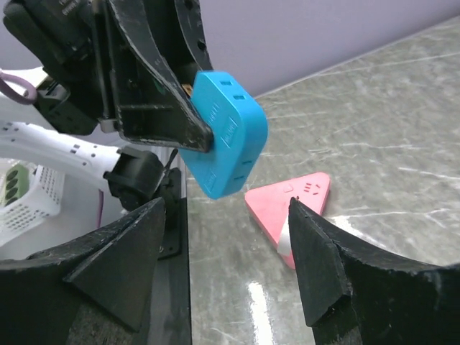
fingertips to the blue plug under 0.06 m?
yep
